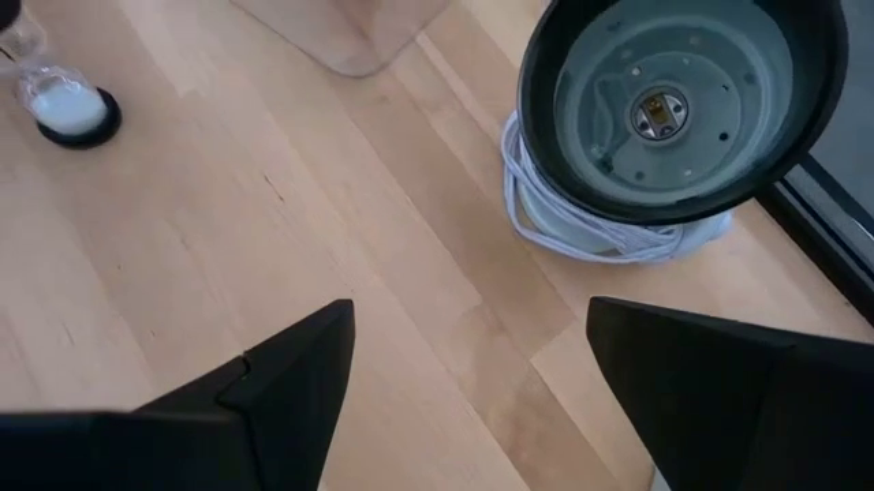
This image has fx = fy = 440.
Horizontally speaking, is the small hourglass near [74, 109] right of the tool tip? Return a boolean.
false

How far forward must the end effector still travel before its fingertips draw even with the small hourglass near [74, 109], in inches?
7 in

